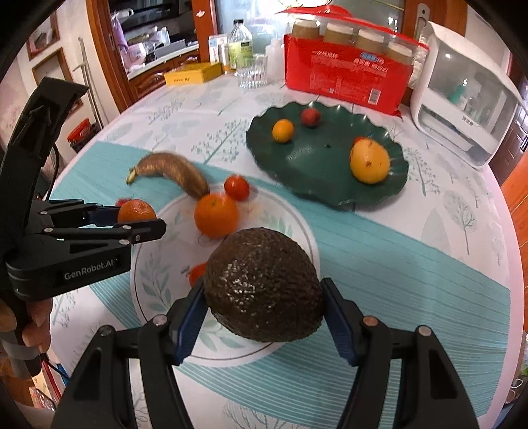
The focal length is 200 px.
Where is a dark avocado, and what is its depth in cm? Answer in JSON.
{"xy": [261, 283], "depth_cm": 8.9}
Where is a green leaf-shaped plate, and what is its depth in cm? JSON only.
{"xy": [312, 166], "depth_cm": 25.2}
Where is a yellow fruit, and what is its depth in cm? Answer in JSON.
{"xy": [369, 157], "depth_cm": 20.0}
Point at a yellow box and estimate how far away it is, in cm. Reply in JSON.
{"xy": [198, 72], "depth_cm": 44.4}
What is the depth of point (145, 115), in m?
0.390
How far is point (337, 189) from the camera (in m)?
0.227
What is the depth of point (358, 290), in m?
0.175
